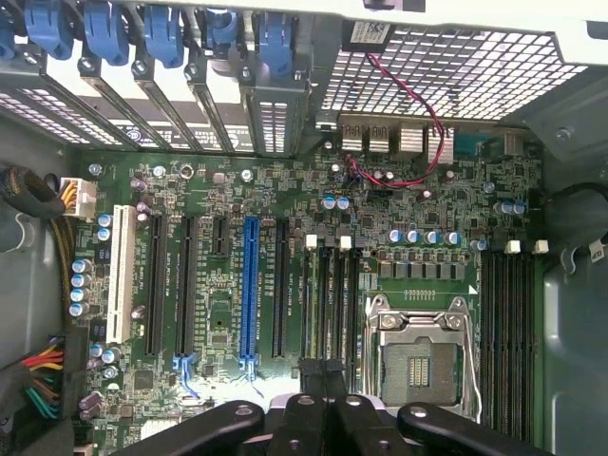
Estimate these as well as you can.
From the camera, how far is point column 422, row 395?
Around 25.0 cm.
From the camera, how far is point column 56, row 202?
Around 20.3 cm.
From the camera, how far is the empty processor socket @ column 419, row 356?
Around 25.2 cm.
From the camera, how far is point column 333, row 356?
Around 24.8 cm.
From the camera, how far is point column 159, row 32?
Around 13.1 cm.
